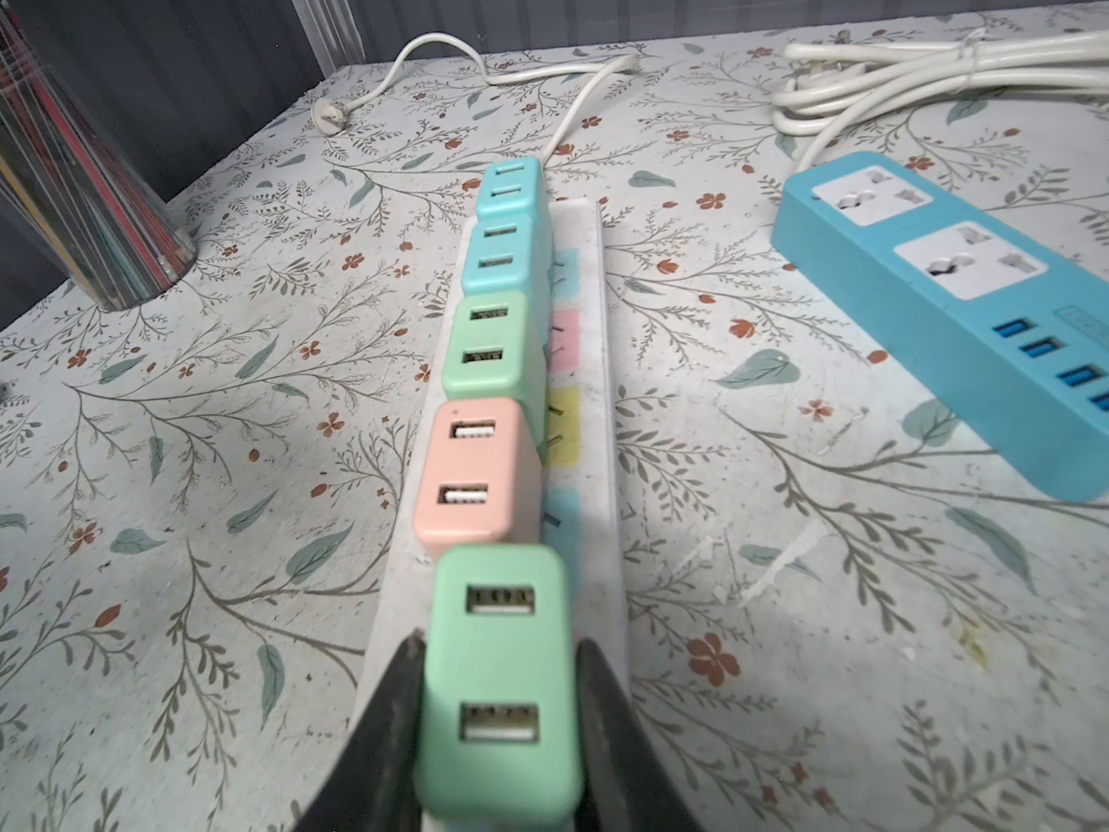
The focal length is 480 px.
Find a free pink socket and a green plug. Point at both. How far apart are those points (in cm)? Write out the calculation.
Free pink socket: at (481, 477), depth ≈ 12.1 cm
Green plug: at (500, 770), depth ≈ 7.0 cm
Difference across the image ≈ 3.2 cm
Depth difference = 12.1 - 7.0 = 5.1 cm
Distance = √(difference across the image² + depth difference²) = √(3.2² + 5.1²) = 6.0 cm
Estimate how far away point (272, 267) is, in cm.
36.0
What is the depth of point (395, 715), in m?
0.07
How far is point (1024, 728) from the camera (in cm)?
12.7
